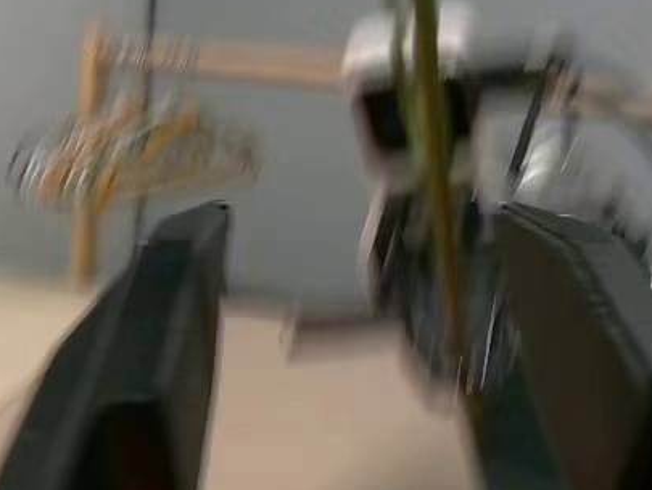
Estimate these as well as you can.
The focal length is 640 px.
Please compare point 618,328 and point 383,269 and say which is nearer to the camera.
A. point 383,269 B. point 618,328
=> B. point 618,328
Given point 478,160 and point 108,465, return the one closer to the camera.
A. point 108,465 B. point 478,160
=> A. point 108,465
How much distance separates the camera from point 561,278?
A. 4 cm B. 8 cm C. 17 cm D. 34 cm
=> B. 8 cm
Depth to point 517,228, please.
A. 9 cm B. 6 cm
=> A. 9 cm
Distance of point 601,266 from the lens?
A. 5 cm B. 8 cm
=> B. 8 cm
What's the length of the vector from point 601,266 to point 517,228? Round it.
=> 2 cm
